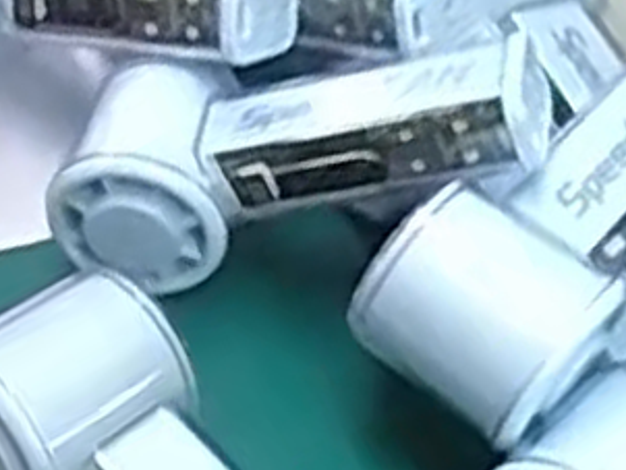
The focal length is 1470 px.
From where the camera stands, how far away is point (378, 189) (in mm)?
449

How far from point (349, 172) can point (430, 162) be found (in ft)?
0.088

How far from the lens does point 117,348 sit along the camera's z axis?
1.348ft

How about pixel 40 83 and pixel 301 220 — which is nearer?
pixel 301 220

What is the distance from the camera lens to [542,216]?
438mm

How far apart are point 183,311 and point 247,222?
1.63 inches

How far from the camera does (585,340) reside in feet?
1.317

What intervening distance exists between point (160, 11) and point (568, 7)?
0.154 metres

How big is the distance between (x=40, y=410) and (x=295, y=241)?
0.342 feet

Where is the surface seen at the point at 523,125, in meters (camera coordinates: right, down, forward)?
(0.058, -0.031, 0.424)

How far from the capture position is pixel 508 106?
0.420 meters

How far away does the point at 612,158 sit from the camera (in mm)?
450

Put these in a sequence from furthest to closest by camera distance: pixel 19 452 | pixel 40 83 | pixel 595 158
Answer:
1. pixel 40 83
2. pixel 595 158
3. pixel 19 452

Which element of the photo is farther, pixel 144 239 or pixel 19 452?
pixel 144 239

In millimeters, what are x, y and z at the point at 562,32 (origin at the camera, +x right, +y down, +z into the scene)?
(87, -71, 533)

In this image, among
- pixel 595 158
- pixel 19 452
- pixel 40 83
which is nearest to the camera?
pixel 19 452

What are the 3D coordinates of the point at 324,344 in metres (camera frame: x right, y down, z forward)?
(0.003, 0.035, 0.468)

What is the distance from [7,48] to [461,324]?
8.35 inches

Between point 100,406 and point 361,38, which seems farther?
point 361,38

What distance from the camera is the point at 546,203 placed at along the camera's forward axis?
440 millimetres

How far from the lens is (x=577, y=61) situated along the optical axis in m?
0.533

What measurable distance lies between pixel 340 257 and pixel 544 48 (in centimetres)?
12.1

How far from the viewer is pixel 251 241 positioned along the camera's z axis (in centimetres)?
46.7
